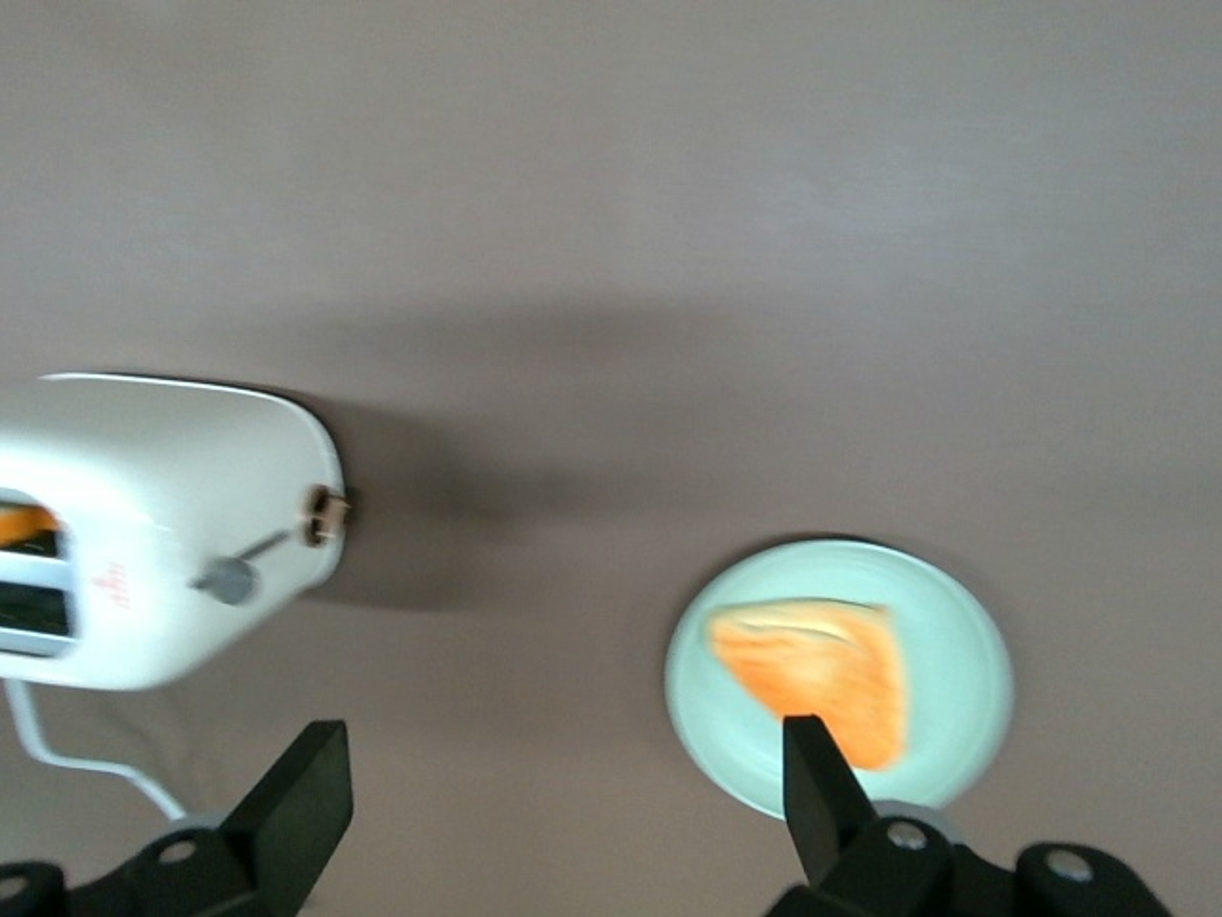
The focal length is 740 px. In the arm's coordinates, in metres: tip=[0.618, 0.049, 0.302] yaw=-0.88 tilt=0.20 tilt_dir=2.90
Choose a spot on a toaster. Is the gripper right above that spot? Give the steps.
Toaster: at (174, 526)
Going straight down, the gripper lands at: (686, 424)
Offset right in the image ≈ -0.228 m
Offset up in the image ≈ -0.020 m
Image right, in the arm's axes = (cos(yaw), sin(yaw)) = (cos(-0.88), sin(-0.88)) = (0.637, -0.771)
Image up, in the arm's axes = (-sin(yaw), cos(yaw)) = (0.771, 0.637)
Move = offset right × image right + offset up × image up = -0.228 × (0.637, -0.771) + (-0.020) × (0.771, 0.637) = (-0.161, 0.163) m
Goal = tip + move = (0.618, 0.049) + (-0.161, 0.163) = (0.457, 0.212) m
Distance to move = √((-0.161)² + 0.163²) = 0.229 m
Lined up (within 0.02 m)? 0.229 ≥ 0.02, so no
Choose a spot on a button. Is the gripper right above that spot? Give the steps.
Button: at (235, 583)
Going straight down, the gripper lands at: (686, 424)
Offset right in the image ≈ -0.205 m
Offset up in the image ≈ -0.051 m
Image right, in the arm's axes = (cos(yaw), sin(yaw)) = (cos(-0.88), sin(-0.88)) = (0.637, -0.771)
Image up, in the arm's axes = (-sin(yaw), cos(yaw)) = (0.771, 0.637)
Move = offset right × image right + offset up × image up = -0.205 × (0.637, -0.771) + (-0.051) × (0.771, 0.637) = (-0.170, 0.126) m
Goal = tip + move = (0.618, 0.049) + (-0.170, 0.126) = (0.448, 0.175) m
Distance to move = √((-0.170)² + 0.126²) = 0.212 m
Lined up (within 0.02 m)? 0.212 ≥ 0.02, so no
